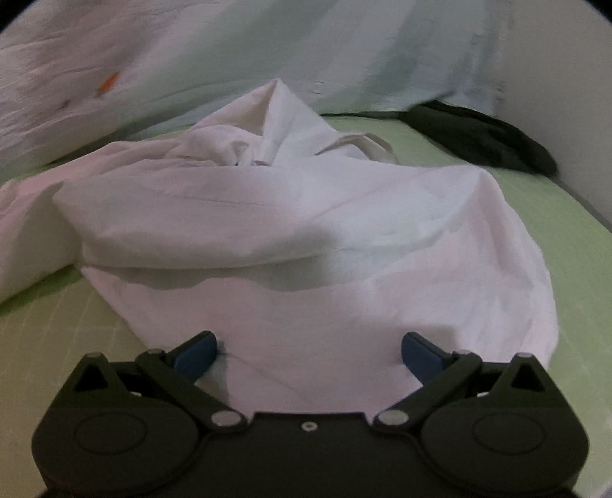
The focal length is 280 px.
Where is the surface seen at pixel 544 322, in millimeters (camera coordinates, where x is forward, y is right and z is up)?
(121, 135, -33)

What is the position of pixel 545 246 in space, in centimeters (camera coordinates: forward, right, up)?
(20.1, 22.1, 1.9)

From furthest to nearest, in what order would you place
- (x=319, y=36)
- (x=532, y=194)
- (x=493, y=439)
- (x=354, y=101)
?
(x=354, y=101)
(x=319, y=36)
(x=532, y=194)
(x=493, y=439)

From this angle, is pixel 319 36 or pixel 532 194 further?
pixel 319 36

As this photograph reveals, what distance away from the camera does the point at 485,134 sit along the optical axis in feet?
1.13

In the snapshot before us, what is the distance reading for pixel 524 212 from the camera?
0.26m

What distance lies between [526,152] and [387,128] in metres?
0.26

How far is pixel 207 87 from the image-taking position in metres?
0.42

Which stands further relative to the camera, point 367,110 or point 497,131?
point 367,110

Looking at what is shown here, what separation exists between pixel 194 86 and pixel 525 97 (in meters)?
0.68

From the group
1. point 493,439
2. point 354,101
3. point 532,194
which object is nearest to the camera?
point 493,439

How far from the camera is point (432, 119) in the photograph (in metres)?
0.42

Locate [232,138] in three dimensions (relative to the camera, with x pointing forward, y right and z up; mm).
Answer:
(275, -85, 136)

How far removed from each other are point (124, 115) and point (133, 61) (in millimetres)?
112

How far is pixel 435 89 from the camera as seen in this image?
0.49 m

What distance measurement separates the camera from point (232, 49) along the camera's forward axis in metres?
0.38

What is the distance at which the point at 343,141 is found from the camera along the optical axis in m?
0.30

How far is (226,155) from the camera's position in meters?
0.27

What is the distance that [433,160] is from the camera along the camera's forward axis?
14.25 inches

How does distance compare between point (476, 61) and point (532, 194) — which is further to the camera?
point (476, 61)

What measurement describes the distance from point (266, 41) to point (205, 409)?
545 millimetres

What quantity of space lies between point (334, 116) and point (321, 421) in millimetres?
555

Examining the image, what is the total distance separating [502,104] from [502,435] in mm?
723
